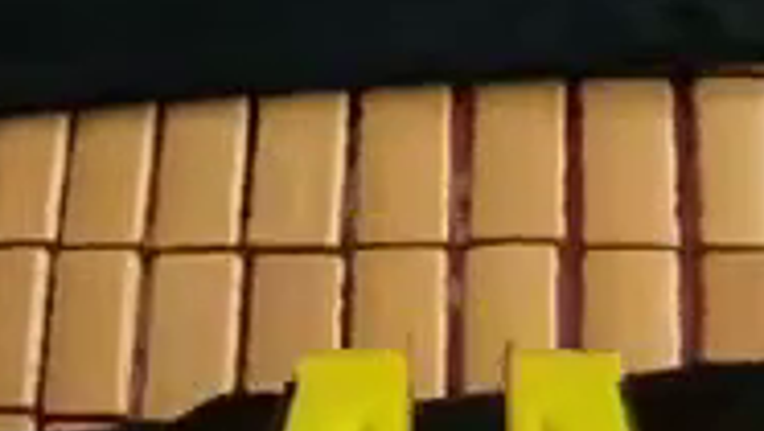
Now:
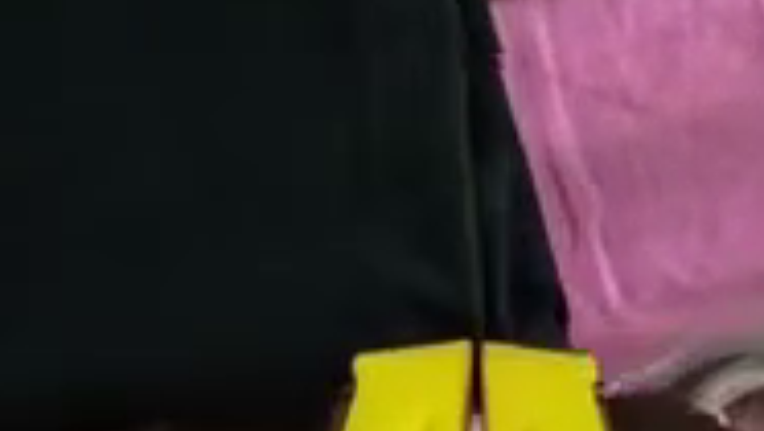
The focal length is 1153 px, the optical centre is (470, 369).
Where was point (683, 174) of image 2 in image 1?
out of view
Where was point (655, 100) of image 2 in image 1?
out of view
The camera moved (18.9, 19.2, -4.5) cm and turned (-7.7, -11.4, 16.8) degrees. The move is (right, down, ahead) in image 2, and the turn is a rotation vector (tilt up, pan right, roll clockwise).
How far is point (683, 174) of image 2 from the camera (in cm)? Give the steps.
In image 1: out of view, so can't triangulate
Depth by eye ≈ 24.5 cm
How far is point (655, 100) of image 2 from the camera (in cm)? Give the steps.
In image 1: out of view, so can't triangulate
Depth by eye ≈ 23.6 cm
